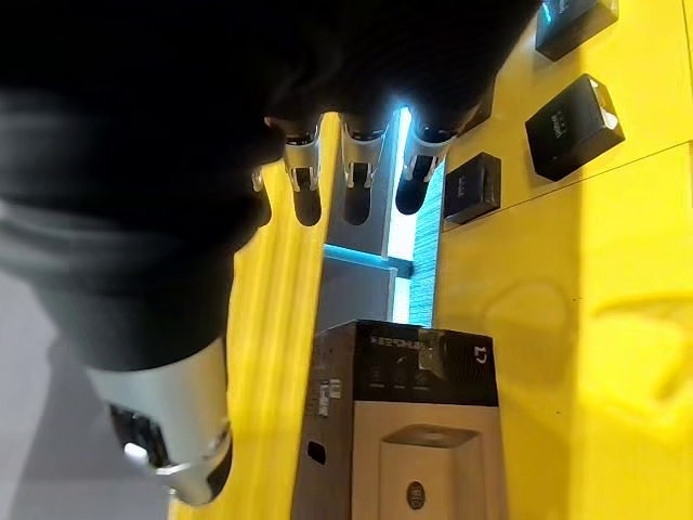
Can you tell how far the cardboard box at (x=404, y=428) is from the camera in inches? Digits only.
17.5
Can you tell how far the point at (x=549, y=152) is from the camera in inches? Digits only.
19.1
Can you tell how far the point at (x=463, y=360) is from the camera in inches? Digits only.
20.2
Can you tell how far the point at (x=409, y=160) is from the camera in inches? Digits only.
5.2
